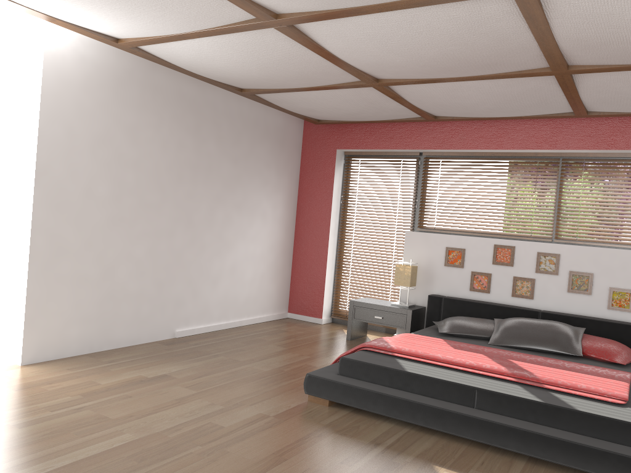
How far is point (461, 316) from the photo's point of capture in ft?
16.4

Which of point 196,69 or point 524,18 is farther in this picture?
point 196,69

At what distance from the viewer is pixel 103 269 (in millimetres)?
4446

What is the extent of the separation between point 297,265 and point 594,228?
3298mm

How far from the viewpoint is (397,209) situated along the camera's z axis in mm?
6351

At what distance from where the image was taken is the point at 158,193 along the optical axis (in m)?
4.87

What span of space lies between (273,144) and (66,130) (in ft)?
8.60

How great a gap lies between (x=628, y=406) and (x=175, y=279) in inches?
147

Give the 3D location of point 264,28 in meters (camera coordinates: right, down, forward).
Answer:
(-0.32, -1.28, 3.35)

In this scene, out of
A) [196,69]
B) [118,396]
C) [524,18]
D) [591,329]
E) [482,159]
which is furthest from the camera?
[482,159]

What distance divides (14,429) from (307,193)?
4.42 meters

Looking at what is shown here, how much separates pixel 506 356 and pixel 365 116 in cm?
276

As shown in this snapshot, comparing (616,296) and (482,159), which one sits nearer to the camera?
(616,296)

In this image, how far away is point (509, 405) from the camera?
3.13 metres

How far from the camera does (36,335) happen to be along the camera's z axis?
4.00 meters

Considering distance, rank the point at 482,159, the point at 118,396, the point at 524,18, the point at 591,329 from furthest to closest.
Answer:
the point at 482,159
the point at 591,329
the point at 118,396
the point at 524,18

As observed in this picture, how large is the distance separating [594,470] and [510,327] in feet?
6.23

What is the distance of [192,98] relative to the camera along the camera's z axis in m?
5.13

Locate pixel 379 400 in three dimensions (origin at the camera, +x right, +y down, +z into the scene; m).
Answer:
(0.40, 1.02, 3.38)

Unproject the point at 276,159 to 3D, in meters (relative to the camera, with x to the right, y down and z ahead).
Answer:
(-0.45, -0.90, 6.34)

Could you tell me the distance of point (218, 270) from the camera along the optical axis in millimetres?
5647

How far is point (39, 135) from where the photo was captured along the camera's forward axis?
3895 mm

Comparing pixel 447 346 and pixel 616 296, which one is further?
pixel 616 296
